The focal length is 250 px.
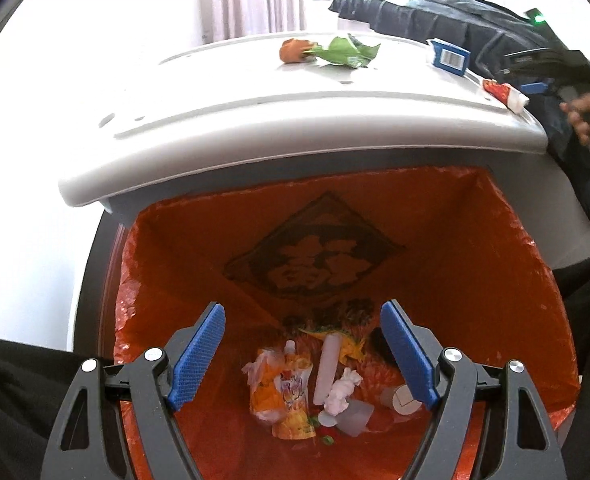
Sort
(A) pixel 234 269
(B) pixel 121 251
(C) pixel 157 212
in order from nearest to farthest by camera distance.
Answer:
(C) pixel 157 212 → (A) pixel 234 269 → (B) pixel 121 251

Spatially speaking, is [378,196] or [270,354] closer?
[378,196]

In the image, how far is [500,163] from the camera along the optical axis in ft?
0.685

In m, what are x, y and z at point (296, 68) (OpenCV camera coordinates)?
(0.000, -0.212, 0.253)

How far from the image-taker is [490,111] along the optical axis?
207mm

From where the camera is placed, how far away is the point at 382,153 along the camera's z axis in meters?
0.193

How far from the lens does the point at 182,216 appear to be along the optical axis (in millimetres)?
204

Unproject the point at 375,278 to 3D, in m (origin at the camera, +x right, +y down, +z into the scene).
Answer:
(0.115, 0.055, 0.337)

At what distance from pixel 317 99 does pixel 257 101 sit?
0.054 metres

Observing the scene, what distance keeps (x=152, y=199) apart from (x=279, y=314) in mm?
251

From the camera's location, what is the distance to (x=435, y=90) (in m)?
0.221

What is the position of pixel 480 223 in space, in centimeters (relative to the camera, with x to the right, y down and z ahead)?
(20.7, -1.9, 21.9)

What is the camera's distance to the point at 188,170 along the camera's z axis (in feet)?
0.546

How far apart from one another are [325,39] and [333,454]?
2.423 feet

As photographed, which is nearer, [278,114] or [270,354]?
[278,114]

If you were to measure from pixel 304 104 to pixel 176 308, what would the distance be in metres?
0.209

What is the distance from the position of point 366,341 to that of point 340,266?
0.182 meters

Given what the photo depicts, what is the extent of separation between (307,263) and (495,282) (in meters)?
0.221

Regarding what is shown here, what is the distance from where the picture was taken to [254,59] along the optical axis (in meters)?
0.294

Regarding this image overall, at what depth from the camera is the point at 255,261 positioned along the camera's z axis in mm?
267

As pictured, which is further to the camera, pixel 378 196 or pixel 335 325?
pixel 335 325

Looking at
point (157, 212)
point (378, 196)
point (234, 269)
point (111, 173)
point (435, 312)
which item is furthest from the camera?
point (435, 312)

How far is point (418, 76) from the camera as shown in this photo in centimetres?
25.2
